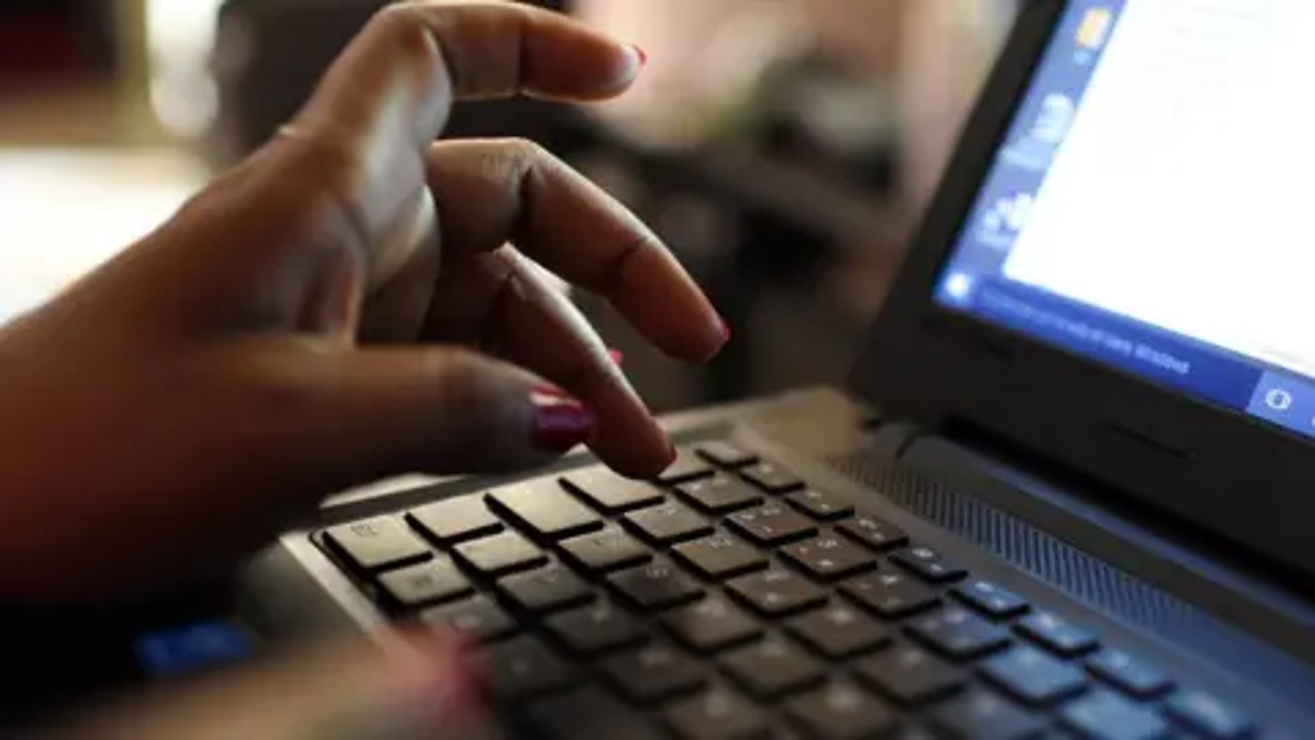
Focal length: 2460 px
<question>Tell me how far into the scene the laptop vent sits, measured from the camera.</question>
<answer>40.6 centimeters.</answer>
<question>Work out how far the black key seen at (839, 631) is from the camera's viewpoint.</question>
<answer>35.8 centimeters.</answer>
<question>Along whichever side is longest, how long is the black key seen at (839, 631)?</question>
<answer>1.5 centimeters.</answer>
